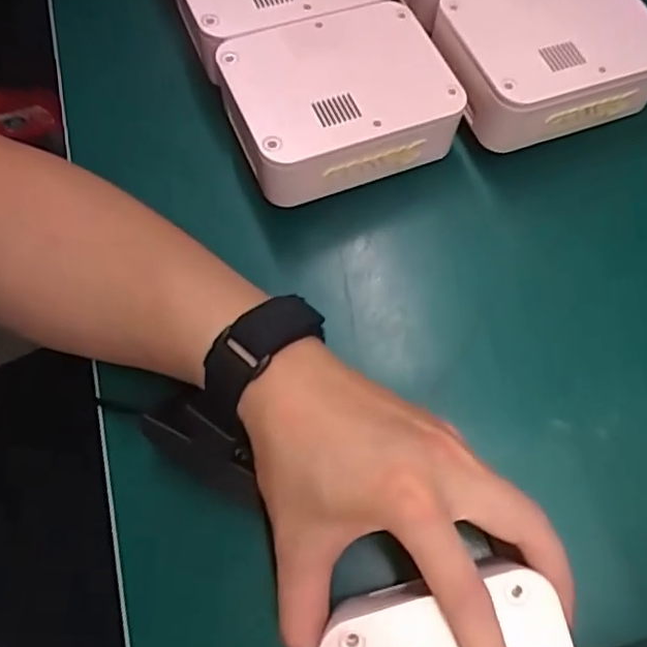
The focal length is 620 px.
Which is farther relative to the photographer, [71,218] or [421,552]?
[71,218]

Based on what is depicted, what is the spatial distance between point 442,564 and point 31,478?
12.15 inches

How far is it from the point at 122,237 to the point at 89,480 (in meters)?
0.204

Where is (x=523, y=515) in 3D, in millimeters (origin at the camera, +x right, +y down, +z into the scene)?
(84, 79, 256)

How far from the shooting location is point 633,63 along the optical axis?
33.7cm

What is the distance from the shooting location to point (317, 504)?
25.5 centimetres

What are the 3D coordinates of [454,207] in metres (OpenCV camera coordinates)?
(0.091, -0.081, 0.416)

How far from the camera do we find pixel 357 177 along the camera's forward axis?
36.1cm

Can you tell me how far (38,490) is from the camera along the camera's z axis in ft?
1.420

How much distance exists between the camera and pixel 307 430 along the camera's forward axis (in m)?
0.261

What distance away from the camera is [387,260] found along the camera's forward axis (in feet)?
1.487

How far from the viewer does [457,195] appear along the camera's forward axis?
410 millimetres

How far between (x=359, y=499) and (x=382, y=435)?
0.027m

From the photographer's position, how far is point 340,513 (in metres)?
0.251

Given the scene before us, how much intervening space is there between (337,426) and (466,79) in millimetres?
224

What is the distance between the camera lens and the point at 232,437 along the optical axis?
29.2 cm

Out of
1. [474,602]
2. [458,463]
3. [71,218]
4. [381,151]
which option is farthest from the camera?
[381,151]

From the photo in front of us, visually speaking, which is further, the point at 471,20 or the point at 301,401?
the point at 471,20

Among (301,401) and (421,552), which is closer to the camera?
(421,552)

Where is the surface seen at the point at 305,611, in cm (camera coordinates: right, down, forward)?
(-0.7, 11.7, 26.2)

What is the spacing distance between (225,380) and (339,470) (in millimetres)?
69

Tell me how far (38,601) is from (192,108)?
34.9 centimetres

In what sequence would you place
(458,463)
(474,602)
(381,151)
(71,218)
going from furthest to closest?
(381,151), (71,218), (458,463), (474,602)
